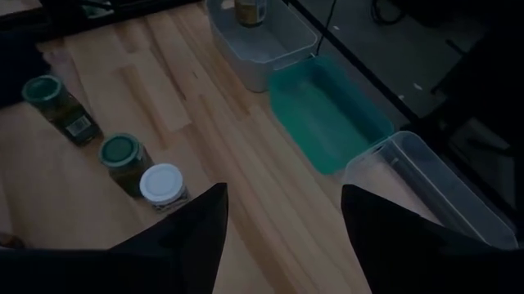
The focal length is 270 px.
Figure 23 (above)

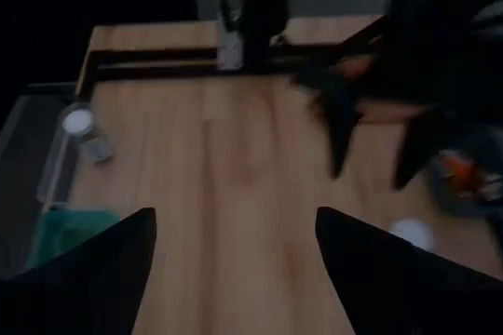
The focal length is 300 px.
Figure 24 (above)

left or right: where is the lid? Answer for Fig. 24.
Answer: Left
